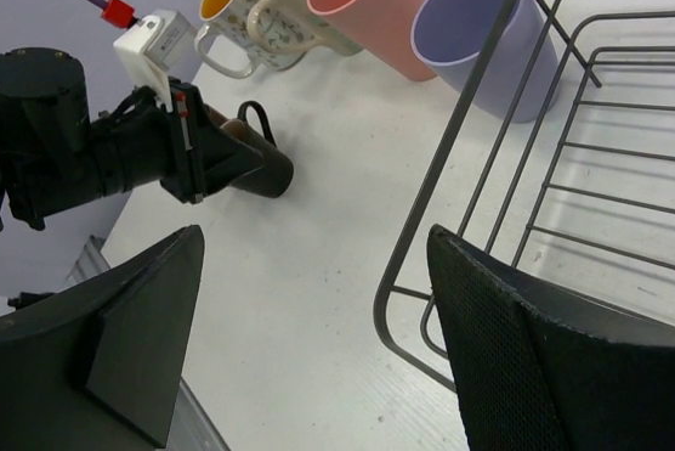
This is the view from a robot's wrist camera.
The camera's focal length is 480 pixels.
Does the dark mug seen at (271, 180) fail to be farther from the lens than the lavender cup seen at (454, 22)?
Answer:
No.
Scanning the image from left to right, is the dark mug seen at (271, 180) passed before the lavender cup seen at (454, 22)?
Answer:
Yes.
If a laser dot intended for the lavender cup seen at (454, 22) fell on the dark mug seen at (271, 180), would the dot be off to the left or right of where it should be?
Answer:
Left.
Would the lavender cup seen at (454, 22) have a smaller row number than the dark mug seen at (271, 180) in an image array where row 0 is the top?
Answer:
Yes.
